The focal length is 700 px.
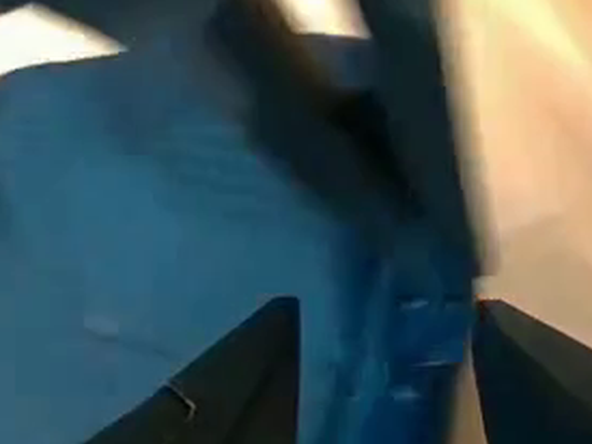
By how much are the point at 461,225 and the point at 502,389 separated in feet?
0.082

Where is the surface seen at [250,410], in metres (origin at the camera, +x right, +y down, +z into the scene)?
(-0.004, 0.018, 0.069)

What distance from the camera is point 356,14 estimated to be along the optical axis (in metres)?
0.088

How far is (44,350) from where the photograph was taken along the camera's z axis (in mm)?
266

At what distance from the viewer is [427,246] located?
10.7cm

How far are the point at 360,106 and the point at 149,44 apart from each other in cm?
3.0

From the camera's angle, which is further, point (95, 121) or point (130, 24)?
point (95, 121)

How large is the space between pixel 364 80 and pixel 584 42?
219 mm

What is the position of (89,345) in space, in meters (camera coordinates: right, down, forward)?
(-0.075, 0.045, 0.259)

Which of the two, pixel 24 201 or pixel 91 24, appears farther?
pixel 24 201

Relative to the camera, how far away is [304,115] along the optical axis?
0.096m

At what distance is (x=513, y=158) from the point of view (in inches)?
10.31

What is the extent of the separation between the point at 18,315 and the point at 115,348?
46 mm

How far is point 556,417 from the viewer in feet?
0.251

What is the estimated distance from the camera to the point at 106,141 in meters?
0.269

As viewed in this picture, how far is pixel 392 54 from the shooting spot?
91 millimetres

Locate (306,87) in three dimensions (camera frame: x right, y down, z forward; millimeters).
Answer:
(2, -18, 95)

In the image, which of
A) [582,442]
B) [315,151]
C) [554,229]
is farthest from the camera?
[554,229]

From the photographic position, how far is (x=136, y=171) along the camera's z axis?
262 millimetres

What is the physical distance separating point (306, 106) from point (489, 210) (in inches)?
6.91

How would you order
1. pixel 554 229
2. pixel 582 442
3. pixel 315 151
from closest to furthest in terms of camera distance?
1. pixel 582 442
2. pixel 315 151
3. pixel 554 229

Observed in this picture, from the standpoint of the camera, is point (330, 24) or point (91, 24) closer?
point (91, 24)

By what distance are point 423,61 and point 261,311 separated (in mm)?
40
